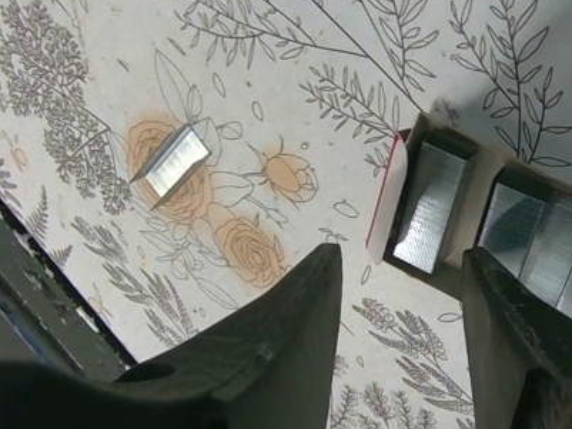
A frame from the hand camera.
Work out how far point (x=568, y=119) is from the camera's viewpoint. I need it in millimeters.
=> 129 millimeters
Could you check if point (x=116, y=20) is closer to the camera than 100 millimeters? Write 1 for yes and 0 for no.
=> 0
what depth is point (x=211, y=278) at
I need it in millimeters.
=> 239 millimeters
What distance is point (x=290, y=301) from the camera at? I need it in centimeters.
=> 10.4 centimeters
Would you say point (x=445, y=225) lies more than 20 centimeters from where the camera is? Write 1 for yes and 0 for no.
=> 0
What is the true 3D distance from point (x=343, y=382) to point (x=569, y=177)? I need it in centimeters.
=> 11.7 centimeters
